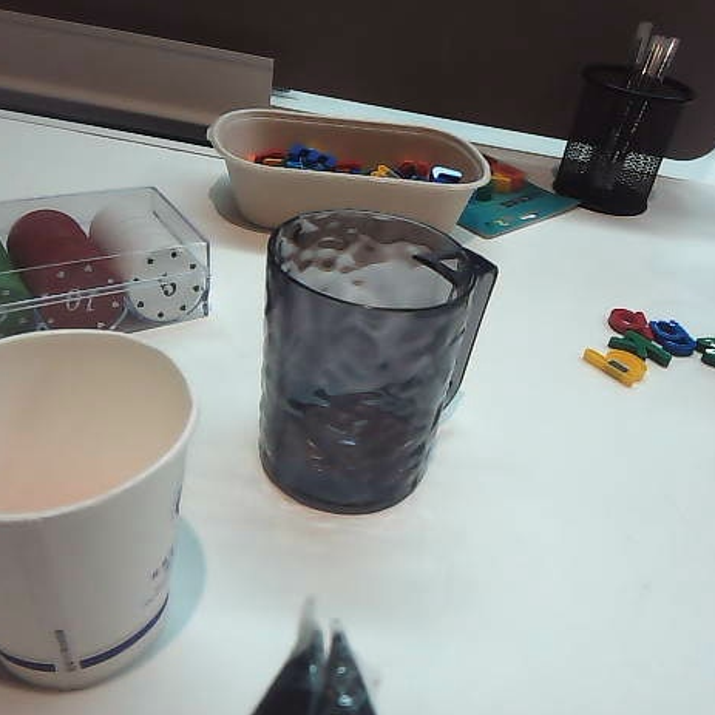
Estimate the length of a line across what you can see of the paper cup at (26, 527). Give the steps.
Physical span ≈ 9.8 cm
Edge pixels: (7, 670), (52, 333)
Span in pixels = √((52 - 7)² + (670 - 333)²) = 340 px
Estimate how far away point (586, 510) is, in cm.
30.1
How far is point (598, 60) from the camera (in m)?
0.626
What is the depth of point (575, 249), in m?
0.523
